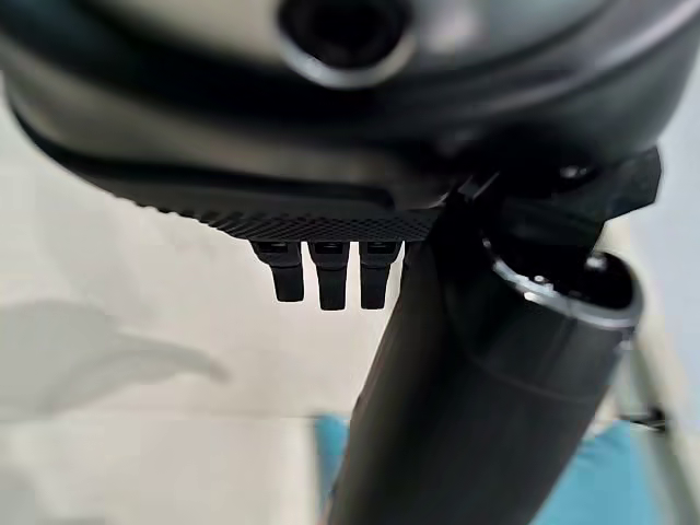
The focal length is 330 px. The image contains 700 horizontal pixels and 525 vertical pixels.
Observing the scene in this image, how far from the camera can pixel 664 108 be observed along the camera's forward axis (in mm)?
53

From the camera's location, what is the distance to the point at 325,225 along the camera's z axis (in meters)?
0.082

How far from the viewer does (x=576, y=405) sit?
0.064 m

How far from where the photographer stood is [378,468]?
0.284 ft

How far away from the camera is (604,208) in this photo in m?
0.062

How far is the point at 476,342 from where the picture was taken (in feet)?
0.205

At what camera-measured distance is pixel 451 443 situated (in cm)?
7.2

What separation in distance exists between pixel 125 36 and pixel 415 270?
6.1cm

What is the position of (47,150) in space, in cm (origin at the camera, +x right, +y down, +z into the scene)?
(-5.9, -2.3, 6.0)

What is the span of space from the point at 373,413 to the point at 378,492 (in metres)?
0.020

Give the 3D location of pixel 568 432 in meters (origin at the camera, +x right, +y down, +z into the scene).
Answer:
(0.041, 0.032, 0.067)

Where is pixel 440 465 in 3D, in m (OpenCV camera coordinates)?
(0.017, 0.043, 0.074)

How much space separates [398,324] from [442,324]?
0.016 m

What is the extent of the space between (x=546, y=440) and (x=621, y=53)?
6.7 cm

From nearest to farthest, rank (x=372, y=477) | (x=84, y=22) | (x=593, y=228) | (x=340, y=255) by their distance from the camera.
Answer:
1. (x=84, y=22)
2. (x=593, y=228)
3. (x=372, y=477)
4. (x=340, y=255)

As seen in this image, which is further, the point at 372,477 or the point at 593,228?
the point at 372,477

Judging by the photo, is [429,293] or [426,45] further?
[429,293]

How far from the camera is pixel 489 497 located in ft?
0.244

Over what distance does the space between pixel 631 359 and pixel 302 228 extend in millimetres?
702

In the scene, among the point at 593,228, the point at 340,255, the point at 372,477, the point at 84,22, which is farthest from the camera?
the point at 340,255

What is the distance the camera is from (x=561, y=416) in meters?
0.064

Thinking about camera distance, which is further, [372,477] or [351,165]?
[372,477]
